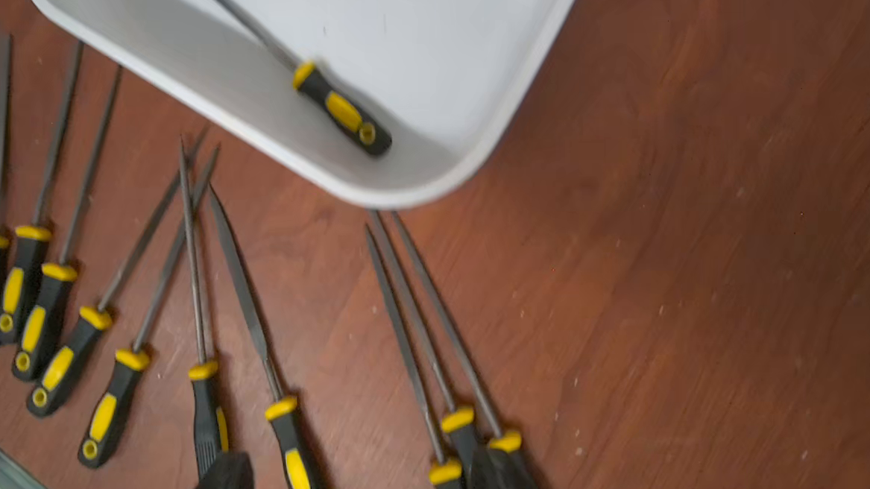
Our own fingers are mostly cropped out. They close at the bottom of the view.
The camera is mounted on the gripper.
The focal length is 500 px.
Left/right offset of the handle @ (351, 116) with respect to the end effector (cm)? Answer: Left: 1.1 centimetres
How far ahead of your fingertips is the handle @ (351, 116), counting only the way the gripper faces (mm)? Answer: 177 millimetres
